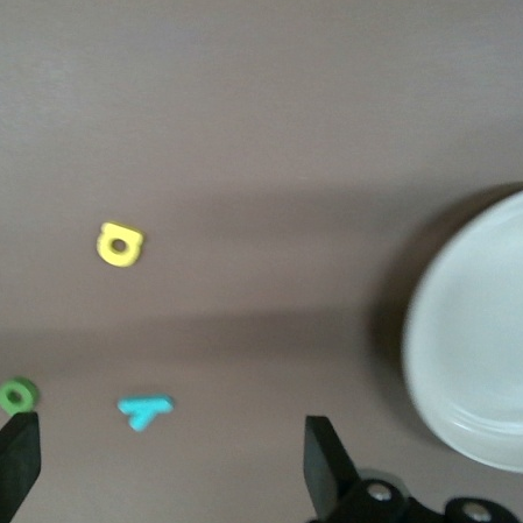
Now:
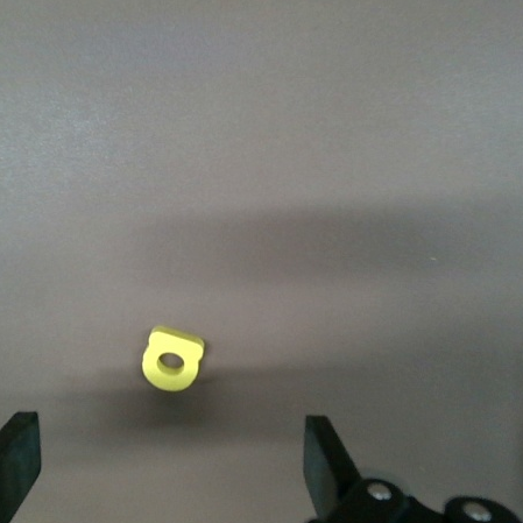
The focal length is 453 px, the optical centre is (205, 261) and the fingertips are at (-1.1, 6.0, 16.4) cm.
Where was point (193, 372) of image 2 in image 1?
[136, 253]
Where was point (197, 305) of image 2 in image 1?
[138, 207]
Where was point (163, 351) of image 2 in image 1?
[113, 238]
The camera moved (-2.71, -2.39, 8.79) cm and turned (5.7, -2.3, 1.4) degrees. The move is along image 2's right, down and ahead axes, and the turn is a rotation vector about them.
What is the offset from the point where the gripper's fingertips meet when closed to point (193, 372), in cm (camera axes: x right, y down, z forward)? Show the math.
Same point in image 1: (136, 253)
Lens distortion: small
Corrected for the turn = (136, 253) rotated by (-5.7, 2.3, -1.4) degrees = (155, 300)
Parallax in y = 300 − 372 = -72 px
Pixels from centre = 300 − 261 = 39 px
Depth = (focal length × move down − pixels from centre × move ahead) / parallax = (453 × (-2.39) − 39 × 8.79) / (-72) = (-1082.67 − 342.81) / (-72) = -1425.48 / (-72) = 19.8 cm
Right of the camera = (x − centre x) × depth / focal length = (193 − 205) × 19.8 / 453 = -0.5 cm
Down from the camera = (y − centre y) × depth / focal length = (372 − 261) × 19.8 / 453 = 4.9 cm
From the fingertips = (right, down, depth) − fingertips = (-0.5, 4.9, 19.8) − (-1.1, 6.0, 16.4) = (0.6, -1.1, 3.4) cm
If I closed now, would that point be between the fingertips? no
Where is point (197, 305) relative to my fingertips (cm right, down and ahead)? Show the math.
Same point in image 1: (138, 207)
Lens distortion: small
Corrected for the turn = (138, 207) rotated by (-5.7, 2.3, -1.4) degrees = (156, 254)
Parallax in y = 254 − 305 = -51 px
Pixels from centre = 254 − 261 = -7 px
Depth = (focal length × move down − pixels from centre × move ahead) / parallax = (453 × (-2.39) − (-7) × 8.79) / (-51) = (-1082.67 − (-61.53)) / (-51) = -1021.14 / (-51) = 20.0 cm
Right of the camera = (x − centre x) × depth / focal length = (197 − 205) × 20.0 / 453 = -0.4 cm
Down from the camera = (y − centre y) × depth / focal length = (305 − 261) × 20.0 / 453 = 1.9 cm
From the fingertips = (right, down, depth) − fingertips = (-0.4, 1.9, 20.0) − (-1.1, 6.0, 16.4) = (0.7, -4.1, 3.6) cm
If I closed now, would that point be between the fingertips? no
